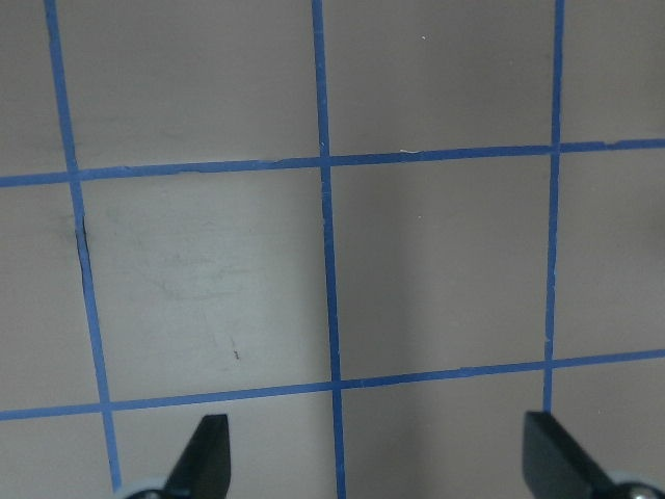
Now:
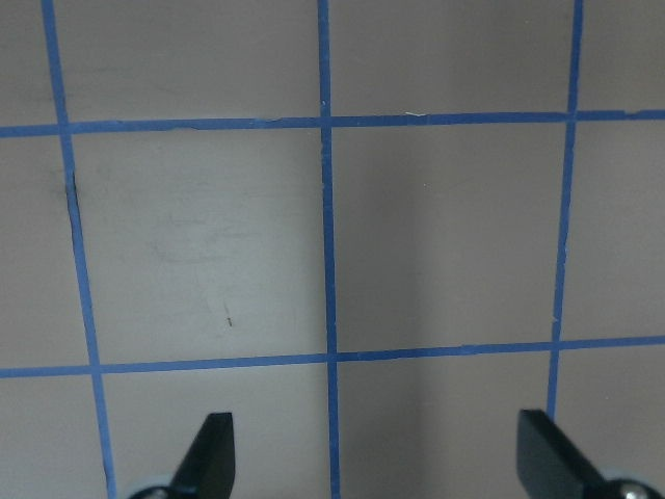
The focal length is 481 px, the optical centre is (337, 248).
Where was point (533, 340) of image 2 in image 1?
[528, 360]
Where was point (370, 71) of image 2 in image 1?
[365, 113]
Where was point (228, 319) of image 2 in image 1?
[234, 353]
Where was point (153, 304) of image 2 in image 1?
[162, 340]
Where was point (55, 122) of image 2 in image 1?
[65, 169]
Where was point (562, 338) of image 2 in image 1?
[555, 357]
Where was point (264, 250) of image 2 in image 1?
[269, 284]
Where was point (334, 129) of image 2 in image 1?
[332, 168]
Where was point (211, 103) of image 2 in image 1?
[215, 147]
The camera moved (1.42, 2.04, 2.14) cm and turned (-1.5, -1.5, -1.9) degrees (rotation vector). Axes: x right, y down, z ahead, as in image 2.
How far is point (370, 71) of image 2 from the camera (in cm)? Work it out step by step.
Same point in image 1: (365, 113)
Lens distortion: small
Corrected for the turn = (365, 113) rotated by (1.5, 1.5, 1.9) degrees = (383, 100)
Shift in y = 100 - 71 = 29 px
Pixels from centre = 100 - 248 = -148 px
Depth = (focal length × move down - pixels from centre × move ahead) / shift = (481 × 2.04 - (-148) × 2.14) / 29 = (981.24 - (-316.72)) / 29 = 1297.96 / 29 = 44.8 cm
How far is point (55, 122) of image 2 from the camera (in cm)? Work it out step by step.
Same point in image 1: (65, 169)
Lens distortion: small
Corrected for the turn = (65, 169) rotated by (1.5, 1.5, 1.9) degrees = (83, 149)
Shift in x = 83 - 55 = 28 px
Pixels from centre = 83 - 337 = -254 px
Depth = (focal length × move right - pixels from centre × move ahead) / shift = (481 × 1.42 - (-254) × 2.14) / 28 = (683.02 - (-543.56)) / 28 = 1226.58 / 28 = 43.8 cm
